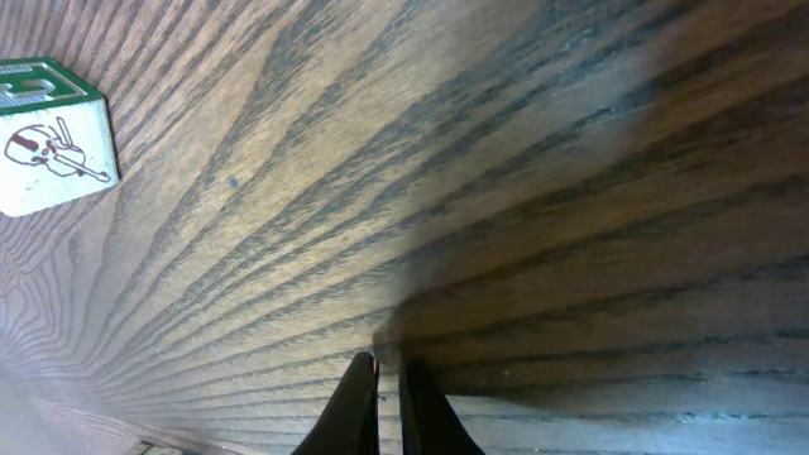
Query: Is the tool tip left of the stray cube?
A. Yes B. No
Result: B.
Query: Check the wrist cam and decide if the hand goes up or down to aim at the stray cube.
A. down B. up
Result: B.
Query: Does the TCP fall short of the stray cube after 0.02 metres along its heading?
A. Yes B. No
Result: A.
